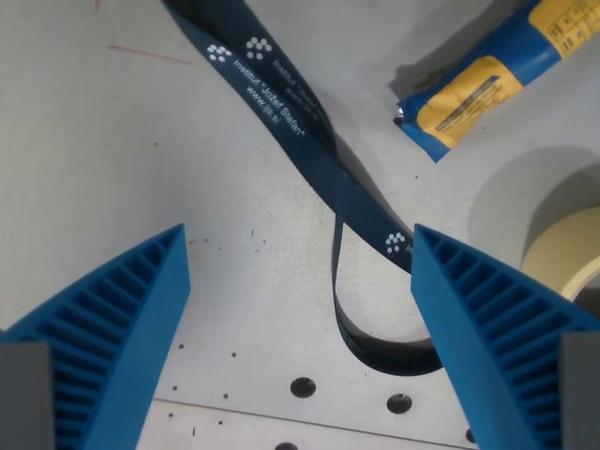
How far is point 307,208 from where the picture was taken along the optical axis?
1.119 ft

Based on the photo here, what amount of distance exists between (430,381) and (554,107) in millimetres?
197

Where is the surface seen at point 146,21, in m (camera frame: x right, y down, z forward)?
(-0.081, -0.109, 0.296)

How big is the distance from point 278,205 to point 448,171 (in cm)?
10.2

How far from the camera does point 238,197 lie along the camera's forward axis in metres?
0.338

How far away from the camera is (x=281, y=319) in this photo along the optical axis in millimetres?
374

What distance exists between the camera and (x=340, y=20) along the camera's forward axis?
297mm

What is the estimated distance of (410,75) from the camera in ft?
1.016

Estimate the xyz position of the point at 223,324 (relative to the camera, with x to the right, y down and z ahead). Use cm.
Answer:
(-5.3, 6.2, 37.6)

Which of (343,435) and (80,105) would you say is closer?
(80,105)

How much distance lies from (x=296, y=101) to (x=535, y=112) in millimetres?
134

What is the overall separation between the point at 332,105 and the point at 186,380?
0.214 metres

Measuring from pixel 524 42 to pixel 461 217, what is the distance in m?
0.110

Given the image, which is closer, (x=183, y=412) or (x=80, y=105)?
(x=80, y=105)

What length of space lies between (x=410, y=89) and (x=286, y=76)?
6.9 centimetres

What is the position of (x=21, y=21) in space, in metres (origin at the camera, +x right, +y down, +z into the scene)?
(-0.146, -0.109, 0.295)

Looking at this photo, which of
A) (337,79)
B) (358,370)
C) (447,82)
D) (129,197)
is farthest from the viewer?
(358,370)

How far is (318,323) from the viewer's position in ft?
1.234

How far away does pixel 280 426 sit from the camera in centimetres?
41.3

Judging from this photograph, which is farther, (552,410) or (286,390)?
(286,390)

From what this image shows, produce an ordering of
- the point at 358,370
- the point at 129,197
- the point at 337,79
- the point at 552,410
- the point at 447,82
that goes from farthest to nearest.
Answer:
the point at 358,370, the point at 129,197, the point at 337,79, the point at 447,82, the point at 552,410

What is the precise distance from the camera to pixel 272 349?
38.5cm

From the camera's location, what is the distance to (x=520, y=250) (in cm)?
35.6
